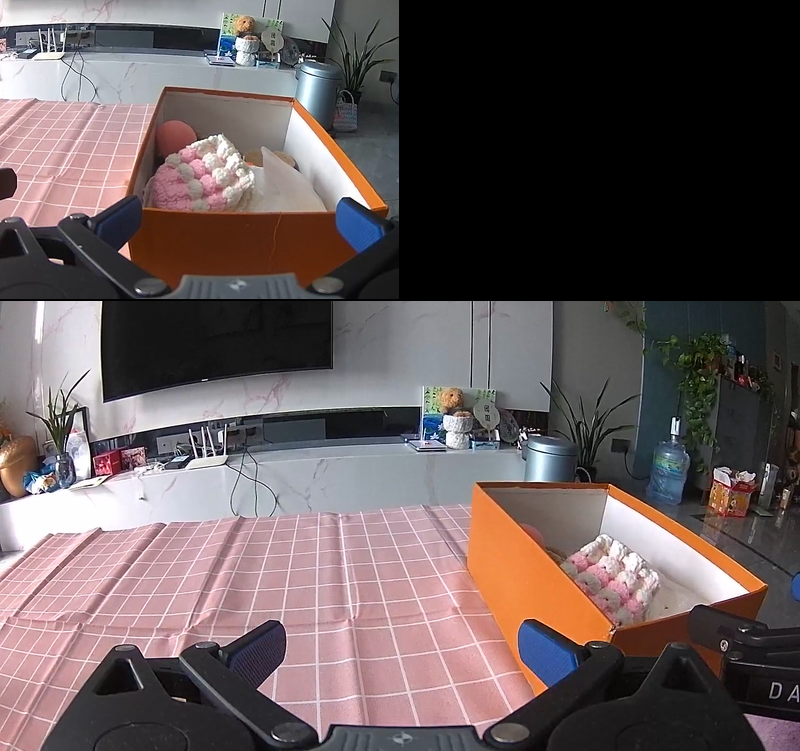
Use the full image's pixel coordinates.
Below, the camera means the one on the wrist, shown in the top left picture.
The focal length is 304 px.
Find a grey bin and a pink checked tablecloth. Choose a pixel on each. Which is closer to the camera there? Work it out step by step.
Grey bin: at (318, 89), depth ≈ 157.0 cm
Pink checked tablecloth: at (43, 138), depth ≈ 47.5 cm
Compare the depths: 47.5 < 157.0
Answer: pink checked tablecloth
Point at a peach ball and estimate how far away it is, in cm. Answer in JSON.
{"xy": [176, 138], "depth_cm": 37.3}
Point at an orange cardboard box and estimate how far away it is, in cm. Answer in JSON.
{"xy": [236, 238], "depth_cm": 21.4}
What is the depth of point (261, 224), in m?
0.211
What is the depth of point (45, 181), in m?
0.364
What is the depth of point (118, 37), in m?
1.698
